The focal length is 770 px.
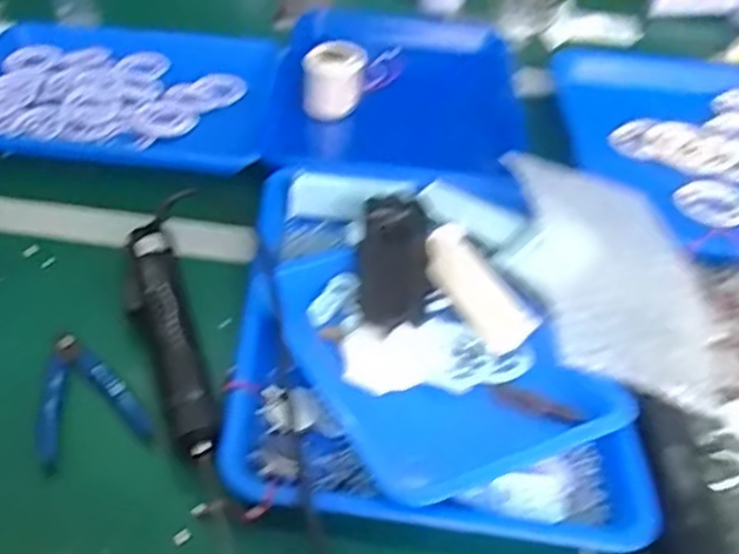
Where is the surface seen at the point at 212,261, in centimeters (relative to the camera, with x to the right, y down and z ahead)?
(-13.3, -1.3, 63.4)

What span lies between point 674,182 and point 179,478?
1.833 feet

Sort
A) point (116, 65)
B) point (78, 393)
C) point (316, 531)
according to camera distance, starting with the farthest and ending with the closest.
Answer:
point (116, 65), point (78, 393), point (316, 531)

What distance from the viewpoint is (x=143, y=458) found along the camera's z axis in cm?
49.3

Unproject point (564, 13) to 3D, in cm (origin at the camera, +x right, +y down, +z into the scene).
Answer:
(24.3, -34.4, 105.9)

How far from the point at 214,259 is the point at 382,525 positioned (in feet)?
0.862

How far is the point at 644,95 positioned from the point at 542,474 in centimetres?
54.5

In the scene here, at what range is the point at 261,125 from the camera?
2.639 feet

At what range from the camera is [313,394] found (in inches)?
21.22

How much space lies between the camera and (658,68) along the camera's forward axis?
0.965 metres

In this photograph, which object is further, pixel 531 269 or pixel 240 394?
pixel 531 269

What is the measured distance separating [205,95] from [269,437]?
44.2cm

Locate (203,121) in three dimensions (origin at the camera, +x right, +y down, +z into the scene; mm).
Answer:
(-174, -163, 786)

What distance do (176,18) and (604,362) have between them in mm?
816

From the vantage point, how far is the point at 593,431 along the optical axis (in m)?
0.508

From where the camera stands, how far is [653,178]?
808mm

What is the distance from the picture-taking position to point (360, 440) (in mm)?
531

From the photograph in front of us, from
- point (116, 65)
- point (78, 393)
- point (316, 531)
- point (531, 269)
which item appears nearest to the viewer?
point (316, 531)

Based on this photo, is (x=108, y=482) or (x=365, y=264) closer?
(x=108, y=482)

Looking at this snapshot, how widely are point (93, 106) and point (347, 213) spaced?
30.4 centimetres

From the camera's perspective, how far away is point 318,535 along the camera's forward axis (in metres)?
0.467

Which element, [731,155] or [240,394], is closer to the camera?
[240,394]

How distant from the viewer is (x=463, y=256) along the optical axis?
0.627 m
